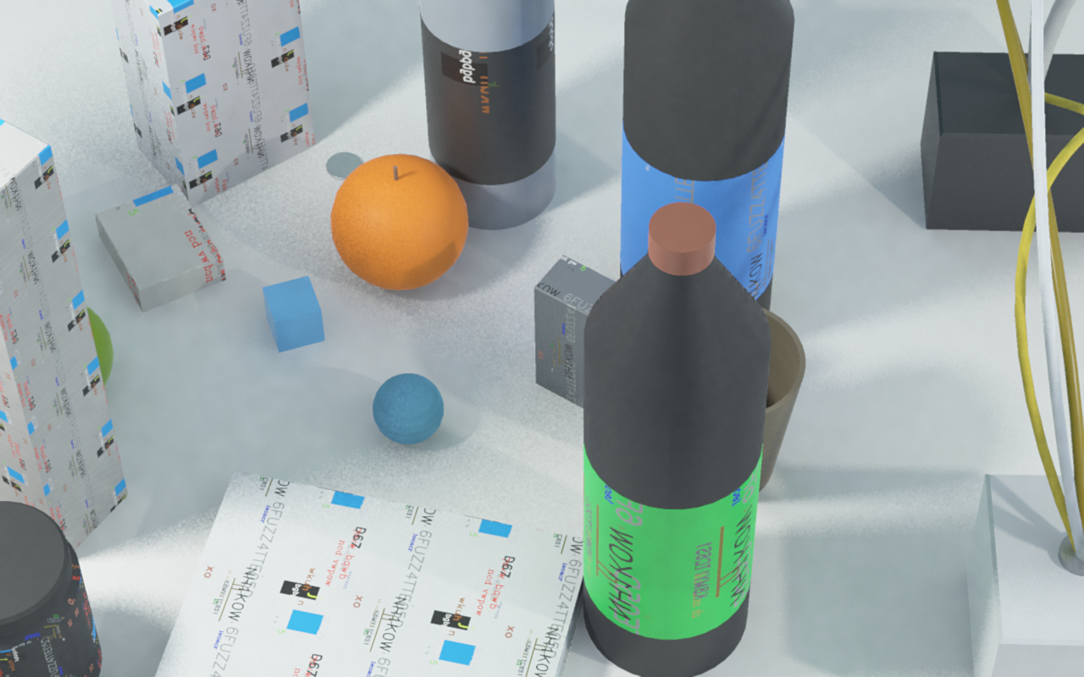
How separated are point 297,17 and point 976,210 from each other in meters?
0.414

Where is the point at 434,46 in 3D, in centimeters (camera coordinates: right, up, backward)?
(-6.1, 16.4, -152.8)

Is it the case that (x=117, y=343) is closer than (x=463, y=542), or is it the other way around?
(x=463, y=542)

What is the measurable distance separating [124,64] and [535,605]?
0.428 metres

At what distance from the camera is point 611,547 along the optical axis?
1355 mm

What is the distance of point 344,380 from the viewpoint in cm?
155.8

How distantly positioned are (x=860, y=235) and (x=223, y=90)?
1.267 feet

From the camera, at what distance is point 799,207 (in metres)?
1.637

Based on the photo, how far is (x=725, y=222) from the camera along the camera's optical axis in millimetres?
1471

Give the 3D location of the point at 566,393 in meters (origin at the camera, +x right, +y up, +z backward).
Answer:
(0.014, -0.031, -1.543)

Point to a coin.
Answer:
[342,165]

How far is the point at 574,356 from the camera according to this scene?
4.958 ft

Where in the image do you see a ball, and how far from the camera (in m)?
(408, 409), 1.500 m

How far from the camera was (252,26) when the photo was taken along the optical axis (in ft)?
5.146

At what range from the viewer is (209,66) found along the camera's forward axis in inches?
61.74

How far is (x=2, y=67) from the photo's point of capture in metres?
1.719

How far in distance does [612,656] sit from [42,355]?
335mm

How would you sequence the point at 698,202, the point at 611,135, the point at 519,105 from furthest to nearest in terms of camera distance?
1. the point at 611,135
2. the point at 519,105
3. the point at 698,202
